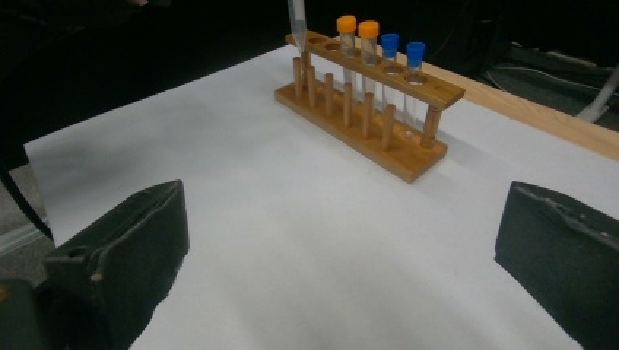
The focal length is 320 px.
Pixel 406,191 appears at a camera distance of three hundred twenty-nine millimetres.
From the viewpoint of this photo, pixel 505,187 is three hundred twenty-six millimetres away.
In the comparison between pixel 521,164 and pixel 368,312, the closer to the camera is pixel 368,312.
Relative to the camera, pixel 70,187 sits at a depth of three hundred fifty-nine millimetres.
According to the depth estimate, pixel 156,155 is three hundred ninety-two millimetres from the camera.
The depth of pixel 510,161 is three hundred fifty-four millimetres.
